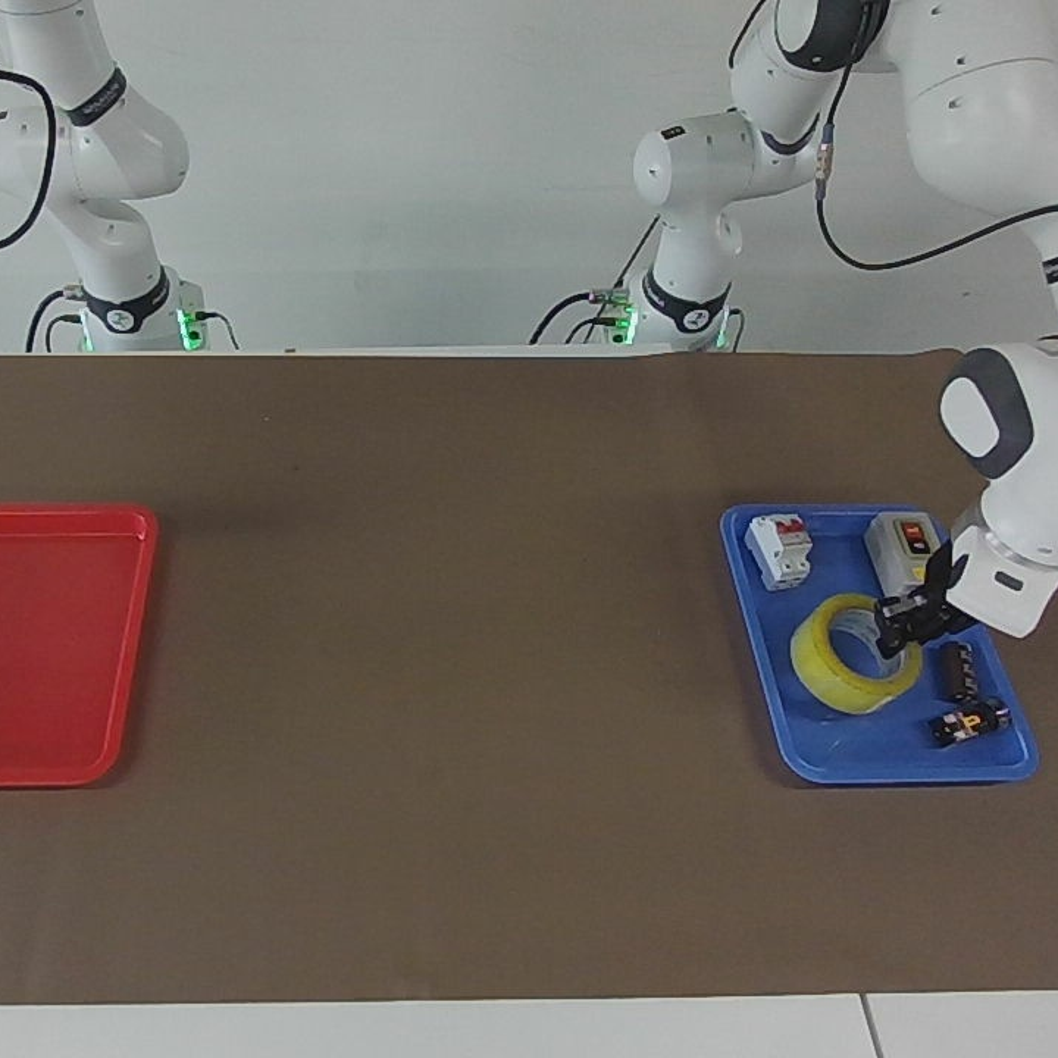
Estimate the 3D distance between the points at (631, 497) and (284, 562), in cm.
43.0
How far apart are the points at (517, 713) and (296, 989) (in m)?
0.336
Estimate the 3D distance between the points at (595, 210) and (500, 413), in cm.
81.0
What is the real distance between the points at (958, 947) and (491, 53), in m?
1.434
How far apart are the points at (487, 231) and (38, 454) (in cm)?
106.8
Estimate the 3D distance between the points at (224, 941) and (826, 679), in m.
0.622
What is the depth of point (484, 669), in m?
0.970
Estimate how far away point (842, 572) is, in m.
1.045
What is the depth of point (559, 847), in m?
0.861
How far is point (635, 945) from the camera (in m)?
0.811
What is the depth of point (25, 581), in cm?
102.1
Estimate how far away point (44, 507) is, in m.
1.055
